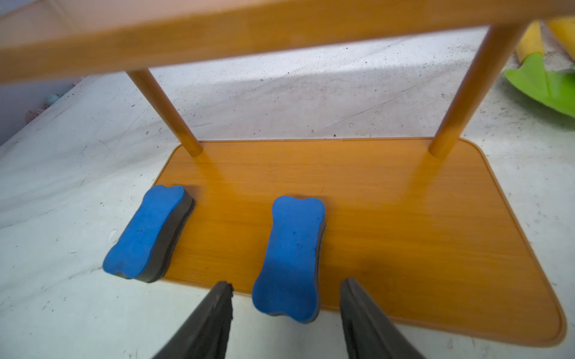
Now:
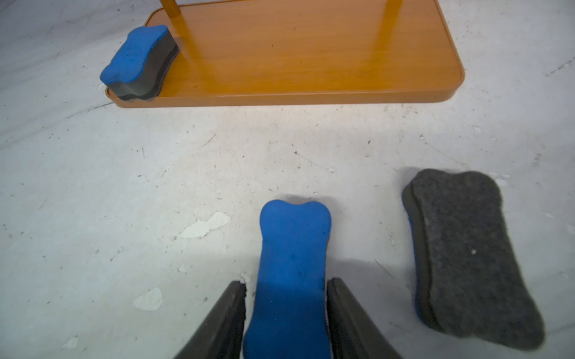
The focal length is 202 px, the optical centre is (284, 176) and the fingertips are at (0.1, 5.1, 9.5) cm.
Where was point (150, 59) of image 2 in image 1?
[160, 238]
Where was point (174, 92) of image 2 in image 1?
[182, 273]
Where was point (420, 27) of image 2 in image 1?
[478, 213]
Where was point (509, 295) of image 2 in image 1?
out of view
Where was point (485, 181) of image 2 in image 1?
out of view
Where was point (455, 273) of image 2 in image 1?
out of view
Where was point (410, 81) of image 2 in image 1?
[483, 311]
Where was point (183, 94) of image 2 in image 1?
[191, 278]
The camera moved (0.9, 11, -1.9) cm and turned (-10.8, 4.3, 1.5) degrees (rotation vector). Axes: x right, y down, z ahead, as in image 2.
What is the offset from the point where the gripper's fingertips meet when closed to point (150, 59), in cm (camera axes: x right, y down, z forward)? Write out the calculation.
In image 1: (160, 238)
Lens distortion: small, but non-square pixels can throw off triangulation
Estimated depth ≈ 17.0 cm
Right of the camera ≈ -11.3 cm
Down from the camera ≈ -9.2 cm
From the fingertips = (right, down, depth) - fingertips = (-11.3, -9.2, 17.0) - (0.1, 5.1, 9.5) = (-11.4, -14.3, 7.5) cm
Between the fingers? no
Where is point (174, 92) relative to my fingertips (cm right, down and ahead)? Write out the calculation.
In image 1: (182, 273)
Lens distortion: small, but non-square pixels can throw off triangulation
Estimated depth ≈ 17.7 cm
Right of the camera ≈ -9.6 cm
Down from the camera ≈ -6.9 cm
From the fingertips = (right, down, depth) - fingertips = (-9.6, -6.9, 17.7) - (0.1, 5.1, 9.5) = (-9.7, -12.0, 8.2) cm
Between the fingers? no
